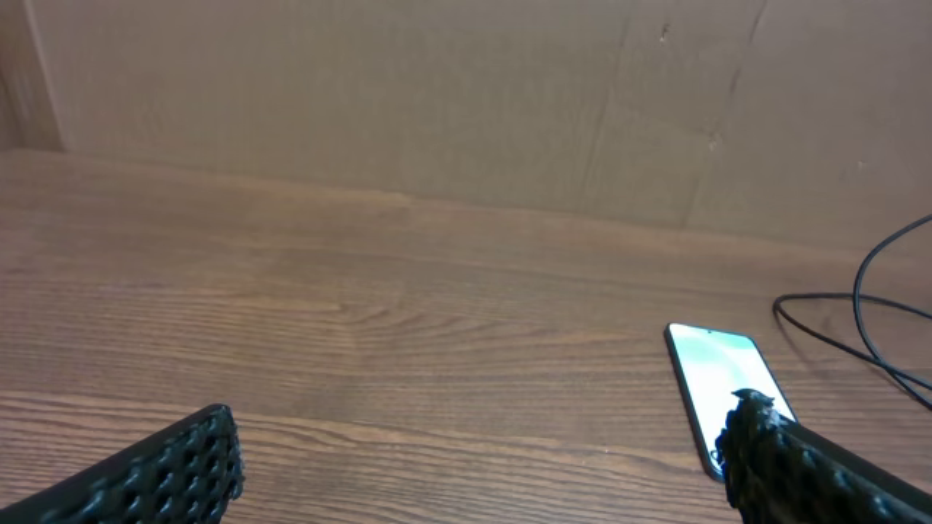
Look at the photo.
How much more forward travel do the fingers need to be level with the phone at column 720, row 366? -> About 9.1 in.
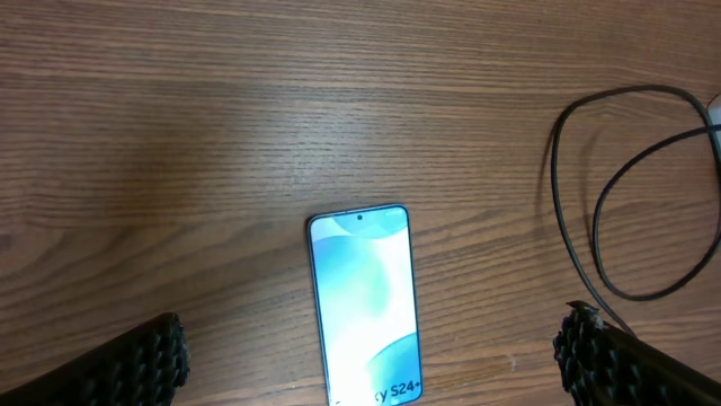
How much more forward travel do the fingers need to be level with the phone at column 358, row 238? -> About 6.0 in.
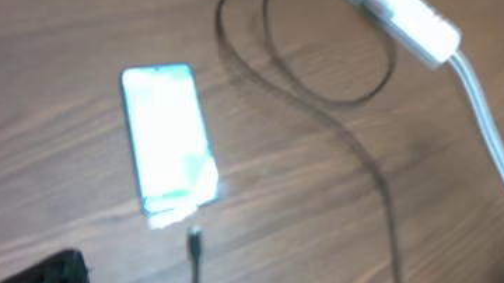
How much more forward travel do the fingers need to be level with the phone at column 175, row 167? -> About 12.7 in.
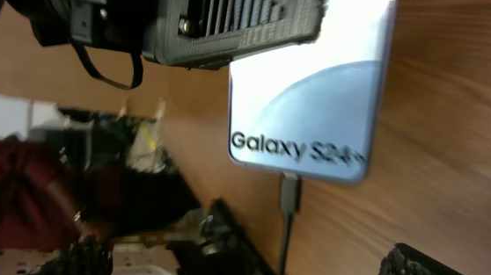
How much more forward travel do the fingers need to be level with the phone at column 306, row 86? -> About 2.4 in.
